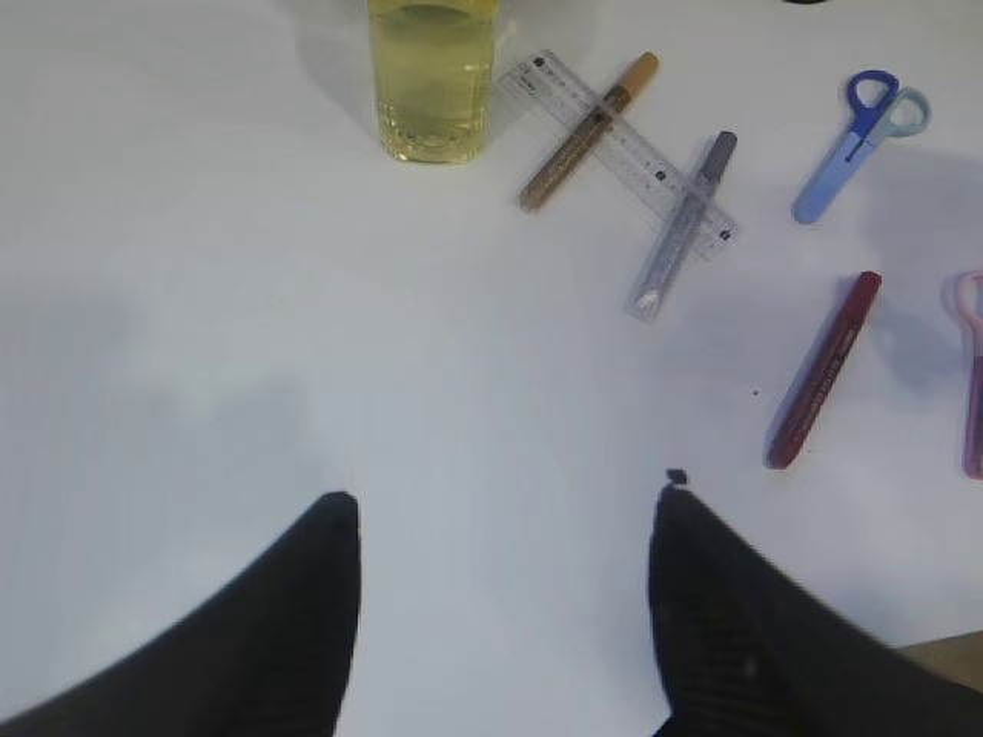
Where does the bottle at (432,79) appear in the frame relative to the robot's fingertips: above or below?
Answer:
The bottle at (432,79) appears above the robot's fingertips in the frame.
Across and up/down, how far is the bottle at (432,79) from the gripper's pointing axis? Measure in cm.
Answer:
The in-plane displacement from the gripper axis to the bottle at (432,79) amounts to 3.3cm to the left and 6.1cm up.
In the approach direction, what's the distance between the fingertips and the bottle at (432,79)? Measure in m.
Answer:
Estimated 0.287m.
